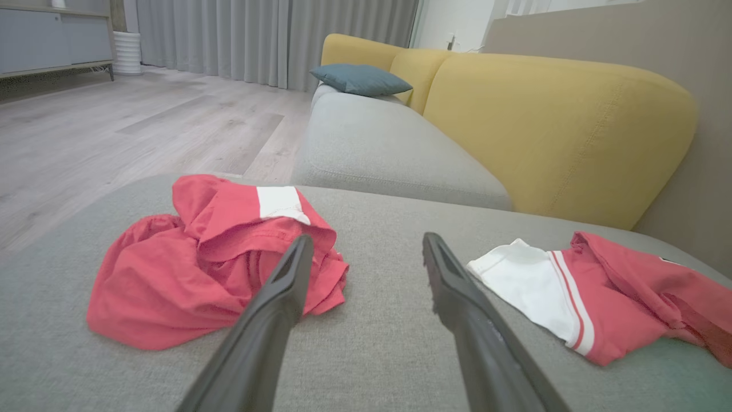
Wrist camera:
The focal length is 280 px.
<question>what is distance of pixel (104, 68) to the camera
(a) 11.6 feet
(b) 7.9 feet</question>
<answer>b</answer>
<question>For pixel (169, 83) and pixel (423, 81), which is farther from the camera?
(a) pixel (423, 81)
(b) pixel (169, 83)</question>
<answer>b</answer>
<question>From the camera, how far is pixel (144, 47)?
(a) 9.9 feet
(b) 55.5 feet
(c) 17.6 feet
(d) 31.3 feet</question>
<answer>a</answer>
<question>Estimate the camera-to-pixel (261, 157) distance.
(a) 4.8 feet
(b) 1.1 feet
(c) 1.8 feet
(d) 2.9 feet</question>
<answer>a</answer>
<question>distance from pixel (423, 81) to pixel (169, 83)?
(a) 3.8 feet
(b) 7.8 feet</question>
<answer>b</answer>
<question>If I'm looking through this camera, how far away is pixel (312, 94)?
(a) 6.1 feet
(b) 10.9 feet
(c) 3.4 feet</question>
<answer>b</answer>
